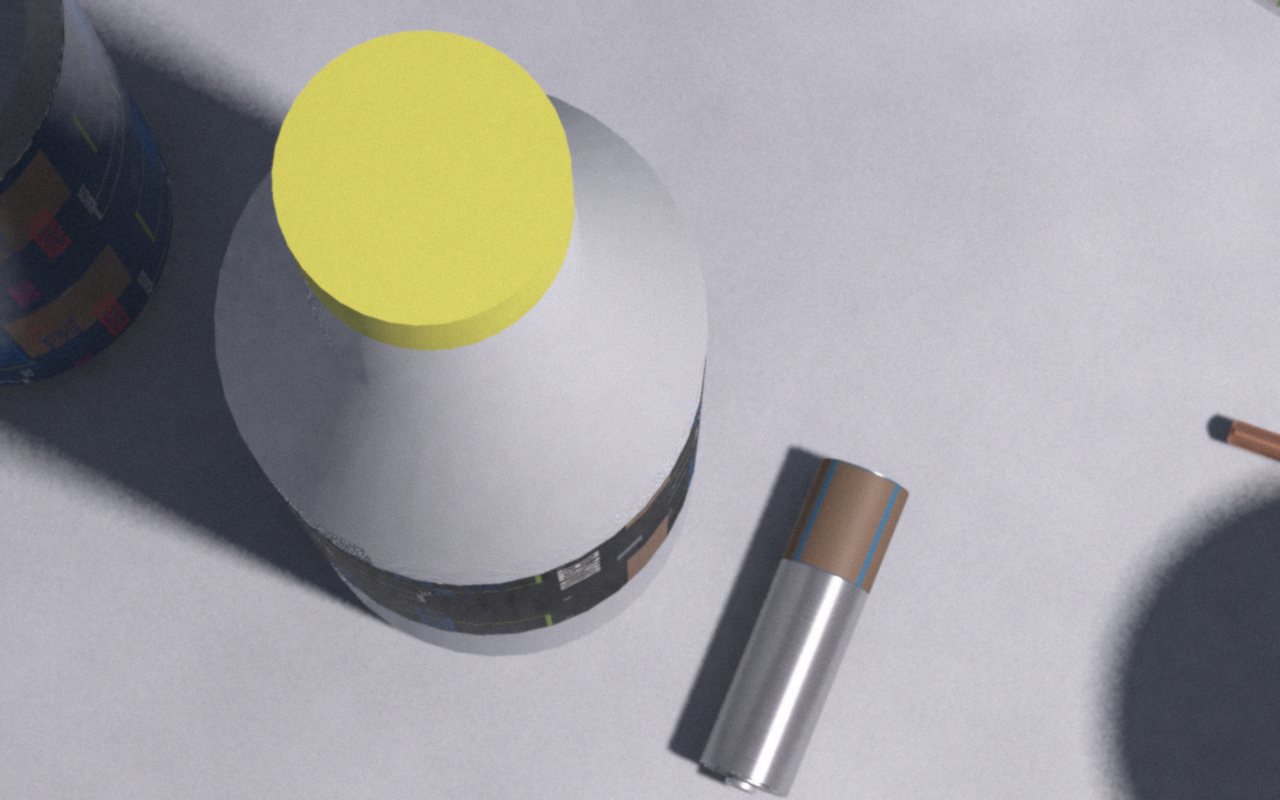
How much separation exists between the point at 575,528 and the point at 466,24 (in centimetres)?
17.0

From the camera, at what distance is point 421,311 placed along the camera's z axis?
1.401 feet

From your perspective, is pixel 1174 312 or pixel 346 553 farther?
pixel 1174 312

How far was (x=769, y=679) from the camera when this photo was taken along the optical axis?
63.9cm

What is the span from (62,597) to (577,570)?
130 millimetres

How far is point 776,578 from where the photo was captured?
2.118 ft

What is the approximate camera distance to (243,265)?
51.1 cm

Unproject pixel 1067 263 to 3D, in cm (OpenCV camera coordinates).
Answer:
(6.6, -2.1, 66.2)

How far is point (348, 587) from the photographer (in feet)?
2.150

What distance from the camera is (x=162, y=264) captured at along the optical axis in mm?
656

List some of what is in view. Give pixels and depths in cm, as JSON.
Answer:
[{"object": "battery", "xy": [804, 628], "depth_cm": 64.0}]

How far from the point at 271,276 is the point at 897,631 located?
0.185 m

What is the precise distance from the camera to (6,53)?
0.530 m

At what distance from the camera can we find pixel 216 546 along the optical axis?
656mm

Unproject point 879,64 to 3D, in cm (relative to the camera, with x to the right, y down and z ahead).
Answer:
(3.7, -5.2, 66.6)

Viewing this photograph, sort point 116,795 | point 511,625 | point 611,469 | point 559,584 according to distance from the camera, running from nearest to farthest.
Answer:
point 611,469, point 559,584, point 511,625, point 116,795
